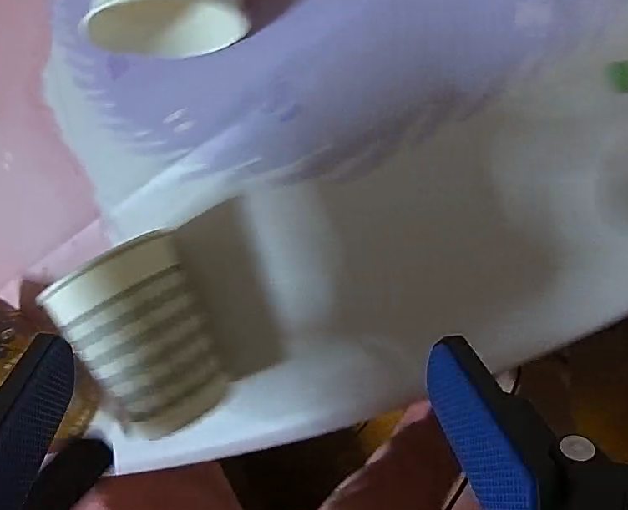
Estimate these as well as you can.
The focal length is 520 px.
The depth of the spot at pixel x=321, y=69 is 184 millimeters.
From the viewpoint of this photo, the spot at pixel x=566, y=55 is 147 millimeters away.
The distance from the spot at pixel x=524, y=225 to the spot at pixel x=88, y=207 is 206 millimeters.
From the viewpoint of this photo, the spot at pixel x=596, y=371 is 775 millimeters away.
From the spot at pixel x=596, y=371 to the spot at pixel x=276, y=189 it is 799 millimeters.
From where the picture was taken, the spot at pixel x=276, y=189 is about 201 millimeters away.
